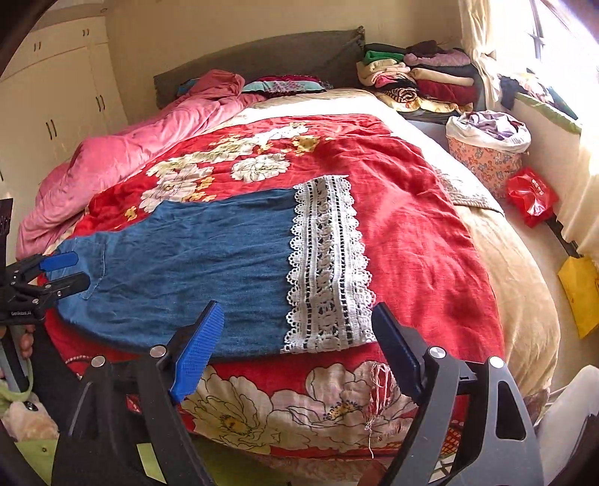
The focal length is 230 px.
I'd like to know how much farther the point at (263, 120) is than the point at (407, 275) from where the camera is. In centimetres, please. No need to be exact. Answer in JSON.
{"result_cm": 54}
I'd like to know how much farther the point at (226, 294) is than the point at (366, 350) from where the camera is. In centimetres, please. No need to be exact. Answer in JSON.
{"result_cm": 5}
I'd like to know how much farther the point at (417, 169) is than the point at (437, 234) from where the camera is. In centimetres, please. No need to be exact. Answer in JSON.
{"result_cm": 8}
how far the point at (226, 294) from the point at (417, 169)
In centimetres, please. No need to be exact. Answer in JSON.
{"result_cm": 31}
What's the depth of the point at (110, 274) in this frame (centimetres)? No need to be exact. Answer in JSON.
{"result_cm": 25}
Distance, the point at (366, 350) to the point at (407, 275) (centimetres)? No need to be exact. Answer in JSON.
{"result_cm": 8}
